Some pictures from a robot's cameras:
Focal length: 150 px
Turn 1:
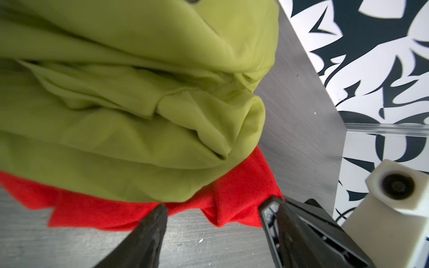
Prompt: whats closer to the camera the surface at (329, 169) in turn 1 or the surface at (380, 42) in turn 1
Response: The surface at (380, 42) in turn 1

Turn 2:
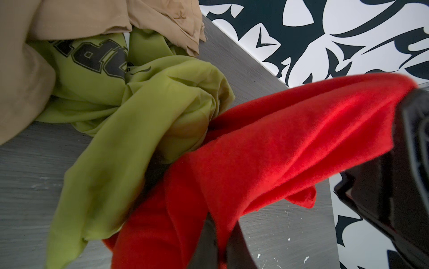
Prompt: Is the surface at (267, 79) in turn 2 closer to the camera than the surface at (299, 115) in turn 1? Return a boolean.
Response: False

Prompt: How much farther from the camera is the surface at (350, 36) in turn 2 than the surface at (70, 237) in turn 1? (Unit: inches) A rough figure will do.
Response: 13 inches

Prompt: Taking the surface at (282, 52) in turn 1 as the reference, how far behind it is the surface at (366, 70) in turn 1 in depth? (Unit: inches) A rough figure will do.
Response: About 5 inches

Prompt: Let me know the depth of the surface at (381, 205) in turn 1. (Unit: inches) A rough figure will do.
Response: About 5 inches

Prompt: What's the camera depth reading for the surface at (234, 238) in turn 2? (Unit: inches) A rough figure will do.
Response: About 3 inches

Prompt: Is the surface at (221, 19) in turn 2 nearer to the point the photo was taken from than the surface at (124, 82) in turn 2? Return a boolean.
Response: False

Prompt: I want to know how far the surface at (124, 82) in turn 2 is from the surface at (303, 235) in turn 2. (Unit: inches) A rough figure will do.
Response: About 25 inches

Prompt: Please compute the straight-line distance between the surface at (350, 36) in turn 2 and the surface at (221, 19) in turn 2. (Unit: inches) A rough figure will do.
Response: About 16 inches

